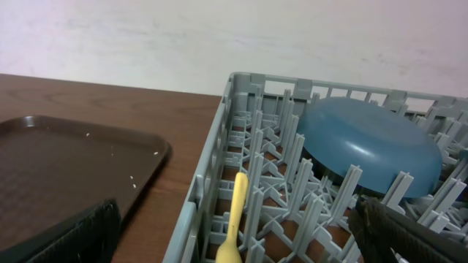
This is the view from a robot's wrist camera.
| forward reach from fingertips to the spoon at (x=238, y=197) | 15.3 cm |
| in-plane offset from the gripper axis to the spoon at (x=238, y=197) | right: 0.7 cm, down: 12.0 cm |
